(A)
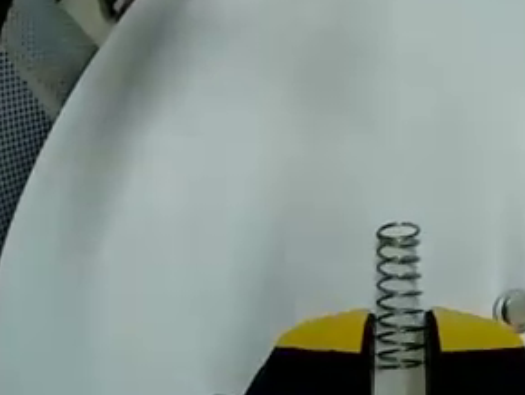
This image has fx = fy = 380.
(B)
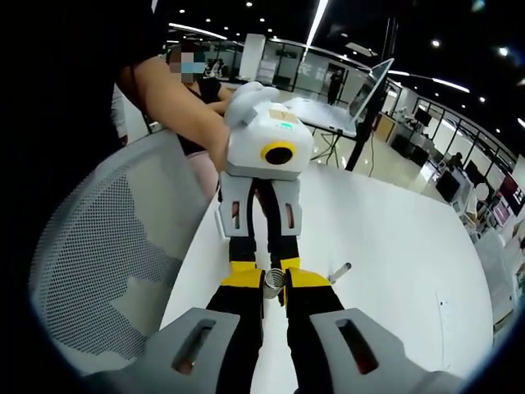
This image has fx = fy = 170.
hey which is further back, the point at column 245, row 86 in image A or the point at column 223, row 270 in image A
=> the point at column 245, row 86 in image A
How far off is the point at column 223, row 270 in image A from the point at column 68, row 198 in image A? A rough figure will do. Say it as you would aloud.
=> nine centimetres
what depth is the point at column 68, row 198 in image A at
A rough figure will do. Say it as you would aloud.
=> eighteen centimetres
